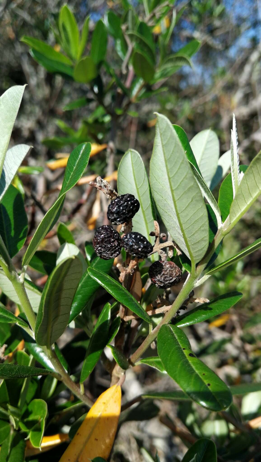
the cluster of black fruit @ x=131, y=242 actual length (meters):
0.037
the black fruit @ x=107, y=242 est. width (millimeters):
11
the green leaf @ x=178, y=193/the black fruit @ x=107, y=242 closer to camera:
green leaf
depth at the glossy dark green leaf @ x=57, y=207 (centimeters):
14.7
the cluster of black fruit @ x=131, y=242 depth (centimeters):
14.8
